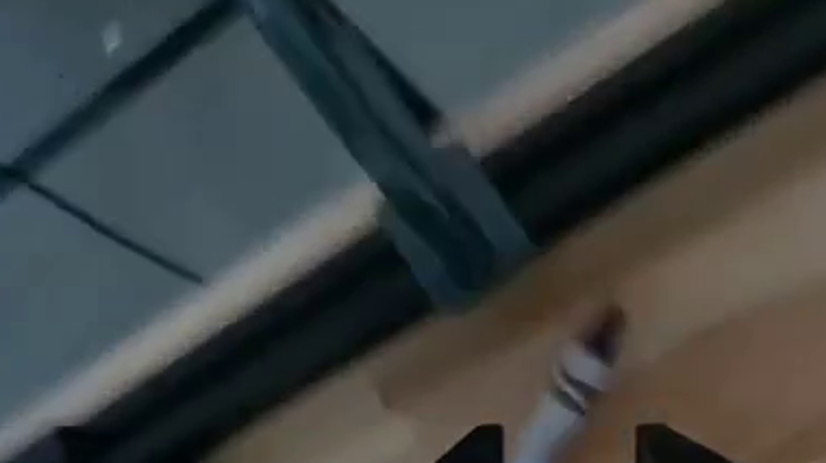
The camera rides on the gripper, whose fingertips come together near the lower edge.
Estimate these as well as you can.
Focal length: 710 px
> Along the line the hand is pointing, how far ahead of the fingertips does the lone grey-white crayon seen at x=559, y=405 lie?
roughly 45 millimeters
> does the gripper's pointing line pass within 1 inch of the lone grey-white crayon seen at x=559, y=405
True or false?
true
